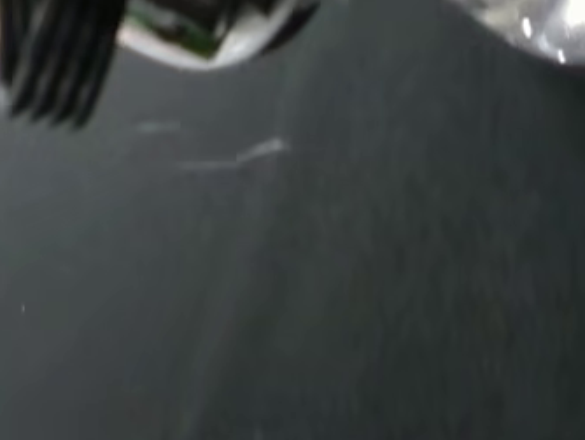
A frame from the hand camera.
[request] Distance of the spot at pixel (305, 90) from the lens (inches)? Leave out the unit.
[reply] 9.3
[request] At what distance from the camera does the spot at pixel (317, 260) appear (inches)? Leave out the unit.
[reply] 7.6
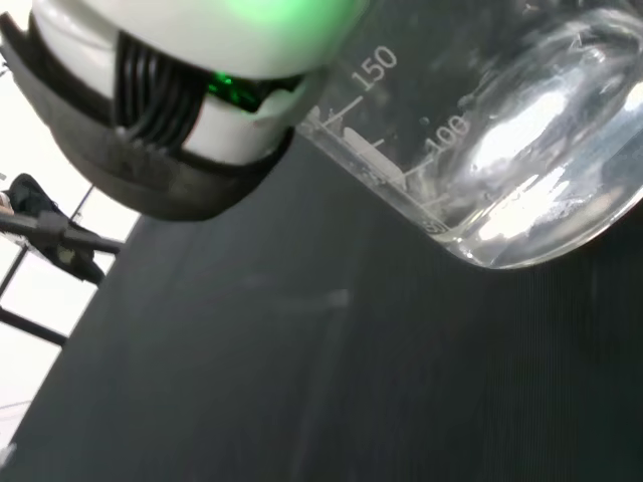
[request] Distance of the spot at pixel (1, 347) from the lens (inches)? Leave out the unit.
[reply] 128.7
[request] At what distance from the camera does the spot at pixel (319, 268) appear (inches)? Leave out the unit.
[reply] 10.8
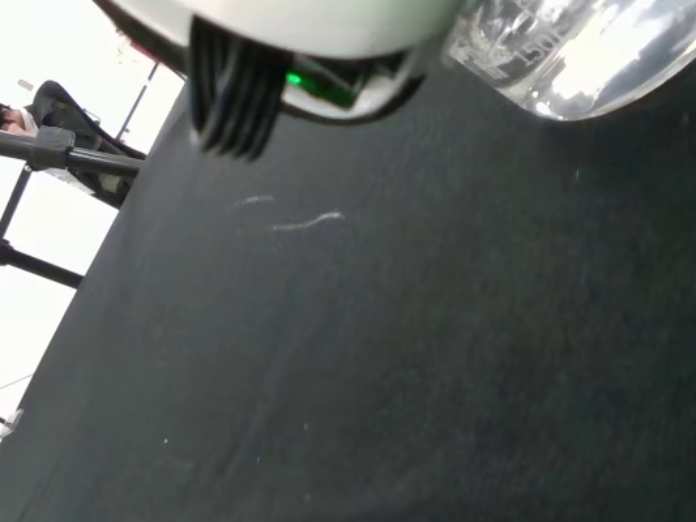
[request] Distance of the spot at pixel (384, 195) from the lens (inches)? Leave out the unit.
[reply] 8.5
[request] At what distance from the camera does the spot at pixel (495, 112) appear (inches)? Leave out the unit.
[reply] 7.2
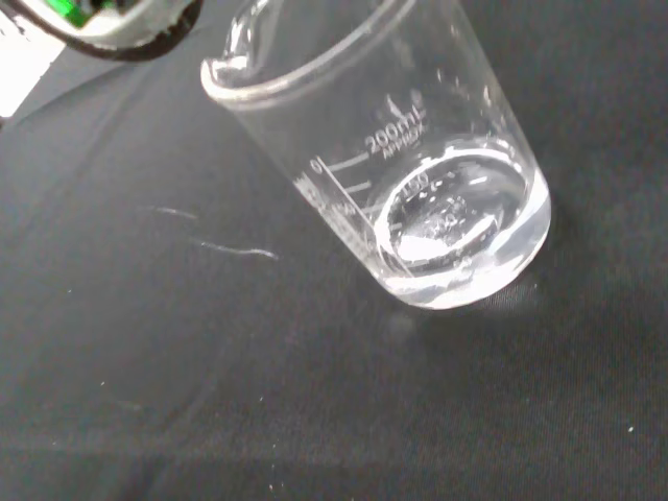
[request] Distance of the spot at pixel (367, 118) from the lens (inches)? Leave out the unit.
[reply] 6.3
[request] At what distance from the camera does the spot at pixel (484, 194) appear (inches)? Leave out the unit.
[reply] 7.3
